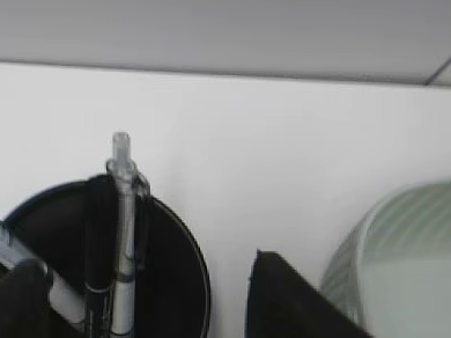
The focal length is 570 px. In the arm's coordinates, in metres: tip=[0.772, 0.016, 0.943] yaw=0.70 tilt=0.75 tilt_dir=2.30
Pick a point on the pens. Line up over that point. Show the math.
Pens: at (119, 262)
Spot straight below the gripper: (152, 334)
Error right in the image ≈ -0.011 m
Error up in the image ≈ 0.024 m
Image right, in the arm's axes = (cos(yaw), sin(yaw)) = (cos(0.70), sin(0.70)) = (0.765, 0.644)
Image up, in the arm's axes = (-sin(yaw), cos(yaw)) = (-0.644, 0.765)
Move = error right × image right + error up × image up = -0.011 × (0.765, 0.644) + 0.024 × (-0.644, 0.765) = (-0.024, 0.011) m
Goal = tip + move = (0.772, 0.016) + (-0.024, 0.011) = (0.748, 0.027) m
Distance to move = √((-0.024)² + 0.011²) = 0.026 m
Lined up before the move (within 0.02 m)? 0.026 ≥ 0.02, so no
